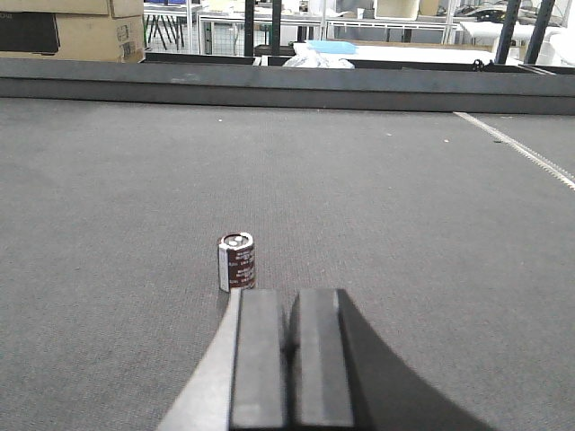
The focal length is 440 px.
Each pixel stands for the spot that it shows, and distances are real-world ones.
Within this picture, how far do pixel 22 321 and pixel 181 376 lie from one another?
131 millimetres

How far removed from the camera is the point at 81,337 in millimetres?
310

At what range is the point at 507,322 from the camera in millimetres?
340

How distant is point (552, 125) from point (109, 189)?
789 millimetres

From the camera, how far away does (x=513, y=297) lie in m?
0.369

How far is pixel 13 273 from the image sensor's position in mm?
374

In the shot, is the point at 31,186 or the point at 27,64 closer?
the point at 31,186

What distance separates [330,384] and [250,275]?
0.271 metres

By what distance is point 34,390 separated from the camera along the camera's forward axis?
26.9 cm

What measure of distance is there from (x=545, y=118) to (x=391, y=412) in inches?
38.17

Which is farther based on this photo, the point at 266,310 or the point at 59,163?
the point at 59,163

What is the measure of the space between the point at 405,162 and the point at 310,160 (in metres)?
0.140

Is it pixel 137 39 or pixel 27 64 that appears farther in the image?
pixel 137 39

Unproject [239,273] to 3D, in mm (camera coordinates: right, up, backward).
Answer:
(-36, -56, -343)

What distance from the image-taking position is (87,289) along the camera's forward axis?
1.173 ft

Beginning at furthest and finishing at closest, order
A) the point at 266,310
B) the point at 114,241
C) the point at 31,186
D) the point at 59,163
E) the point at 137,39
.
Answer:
the point at 137,39
the point at 59,163
the point at 31,186
the point at 114,241
the point at 266,310

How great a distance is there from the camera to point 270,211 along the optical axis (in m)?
0.495

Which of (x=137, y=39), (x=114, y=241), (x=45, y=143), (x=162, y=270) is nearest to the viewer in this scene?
(x=162, y=270)

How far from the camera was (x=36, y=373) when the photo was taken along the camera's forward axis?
28.0 centimetres

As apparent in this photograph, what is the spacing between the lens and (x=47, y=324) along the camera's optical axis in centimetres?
32.0

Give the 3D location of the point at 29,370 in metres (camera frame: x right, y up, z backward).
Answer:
(-0.161, -0.107, -0.282)

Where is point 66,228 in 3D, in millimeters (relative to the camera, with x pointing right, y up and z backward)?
(-218, -27, -445)

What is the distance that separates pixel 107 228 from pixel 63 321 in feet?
0.458
